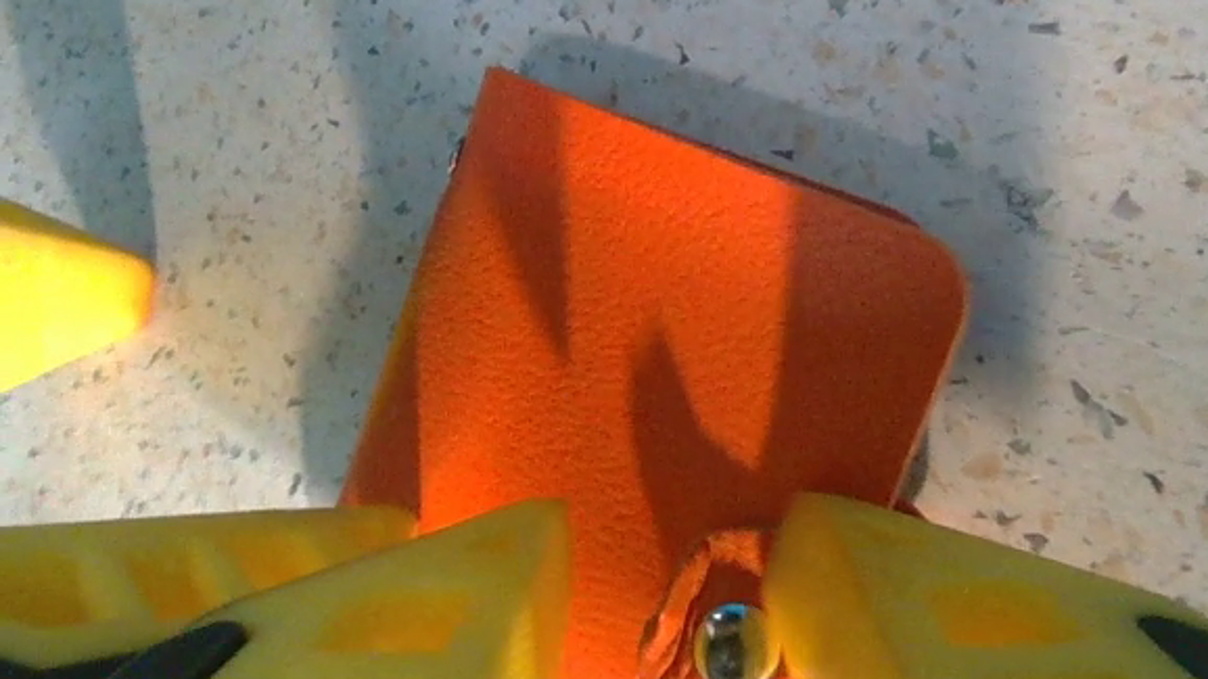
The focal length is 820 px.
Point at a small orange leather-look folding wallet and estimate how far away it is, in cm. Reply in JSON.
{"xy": [665, 335], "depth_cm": 9.9}
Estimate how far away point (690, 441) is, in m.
0.097
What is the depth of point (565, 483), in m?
0.103
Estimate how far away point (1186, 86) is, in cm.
8.8
